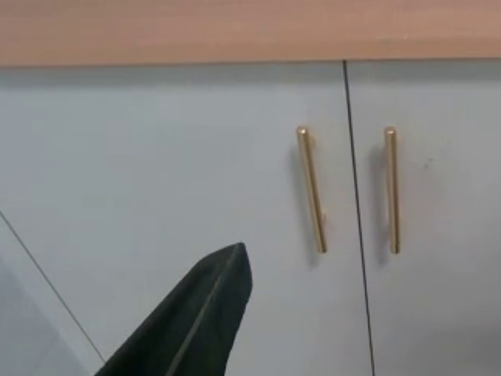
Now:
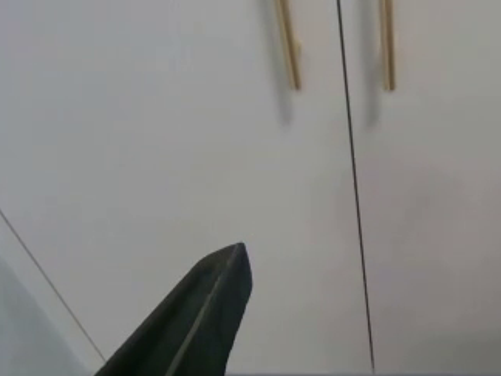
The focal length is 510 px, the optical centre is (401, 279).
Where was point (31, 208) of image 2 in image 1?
[101, 319]
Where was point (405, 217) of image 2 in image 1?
[407, 325]
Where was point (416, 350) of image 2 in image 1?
out of view
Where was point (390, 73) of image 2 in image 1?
[396, 240]
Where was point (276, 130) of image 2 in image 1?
[303, 268]
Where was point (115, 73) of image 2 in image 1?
[179, 233]
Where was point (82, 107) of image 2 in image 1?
[150, 254]
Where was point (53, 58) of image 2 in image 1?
[131, 224]
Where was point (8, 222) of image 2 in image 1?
[81, 328]
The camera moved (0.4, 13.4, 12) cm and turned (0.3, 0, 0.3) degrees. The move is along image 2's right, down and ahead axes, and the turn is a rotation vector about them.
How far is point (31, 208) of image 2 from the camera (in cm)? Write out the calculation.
Match in image 1: (101, 319)
Lens distortion: small
Without the rotation = (101, 319) rotated by (-0.3, 0, -0.3) degrees = (101, 323)
Shift in y = 323 - 208 = 115 px
Pixels from centre = 323 - 279 = 44 px
Depth = (focal length * move down - pixels from centre * move ahead) / shift = (510 * 13.4 - 44 * 12) / 115 = (6834 - 528) / 115 = 6306 / 115 = 54.8 cm
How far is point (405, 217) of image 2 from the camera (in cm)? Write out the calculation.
Match in image 1: (407, 325)
Lens distortion: small
Without the rotation = (407, 325) rotated by (-0.3, 0, -0.3) degrees = (407, 328)
Shift in y = 328 - 217 = 111 px
Pixels from centre = 328 - 279 = 49 px
Depth = (focal length * move down - pixels from centre * move ahead) / shift = (510 * 13.4 - 49 * 12) / 111 = (6834 - 588) / 111 = 6246 / 111 = 56.3 cm
